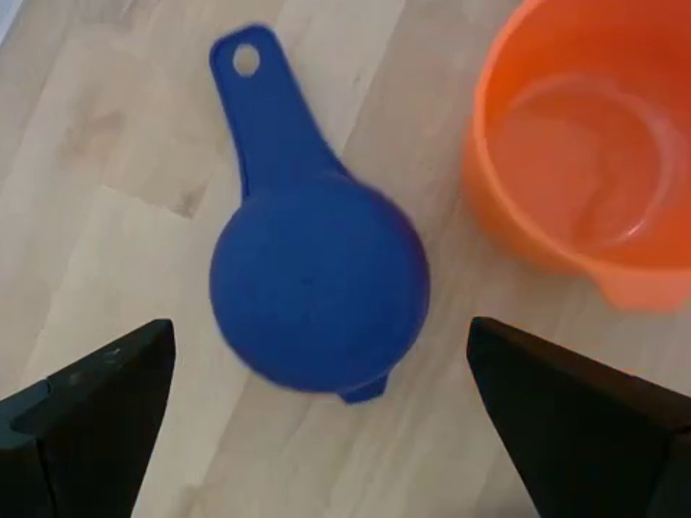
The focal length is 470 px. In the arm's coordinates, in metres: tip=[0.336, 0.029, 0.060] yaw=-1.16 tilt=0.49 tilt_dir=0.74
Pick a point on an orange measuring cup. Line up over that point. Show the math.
Orange measuring cup: at (602, 151)
Going straight down, the gripper lands at: (333, 338)
Offset right in the picture ≈ 0.095 m
Offset up in the picture ≈ 0.065 m
Picture right, in the arm's axes = (cos(yaw), sin(yaw)) = (cos(-1.16), sin(-1.16)) = (0.399, -0.917)
Picture up, in the arm's axes = (-sin(yaw), cos(yaw)) = (0.917, 0.399)
Move = offset right × picture right + offset up × picture up = 0.095 × (0.399, -0.917) + 0.065 × (0.917, 0.399) = (0.098, -0.061) m
New position = tip + move = (0.336, 0.029) + (0.098, -0.061) = (0.434, -0.032) m
Distance to move = √(0.098² + (-0.061)²) = 0.115 m
Lined up to begin with (within 0.02 m)? 0.115 ≥ 0.02, so no
